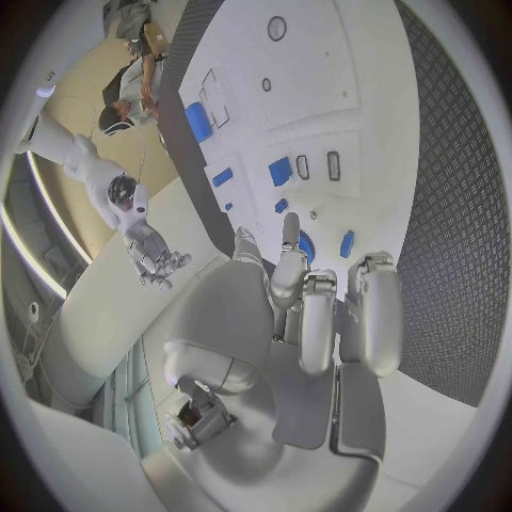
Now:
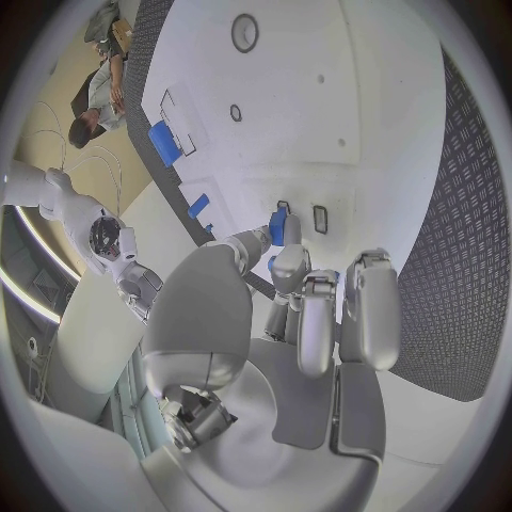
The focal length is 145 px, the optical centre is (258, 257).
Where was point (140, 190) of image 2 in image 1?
[160, 187]
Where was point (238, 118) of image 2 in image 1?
[268, 89]
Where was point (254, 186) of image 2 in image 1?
[277, 147]
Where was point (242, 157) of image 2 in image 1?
[269, 121]
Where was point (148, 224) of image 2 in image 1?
[165, 219]
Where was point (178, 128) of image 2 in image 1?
[214, 104]
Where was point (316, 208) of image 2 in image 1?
[329, 154]
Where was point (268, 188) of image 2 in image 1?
[289, 146]
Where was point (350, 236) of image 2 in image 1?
[360, 178]
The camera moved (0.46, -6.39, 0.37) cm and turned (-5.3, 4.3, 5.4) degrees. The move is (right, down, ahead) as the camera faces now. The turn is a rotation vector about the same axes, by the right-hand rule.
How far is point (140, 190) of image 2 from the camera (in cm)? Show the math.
Match in image 1: (160, 187)
Lens distortion: too large to triangulate
Depth by eye: about 102.4 cm
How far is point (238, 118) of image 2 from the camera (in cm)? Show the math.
Match in image 1: (268, 89)
Lens distortion: too large to triangulate
Depth by eye: about 9.9 cm
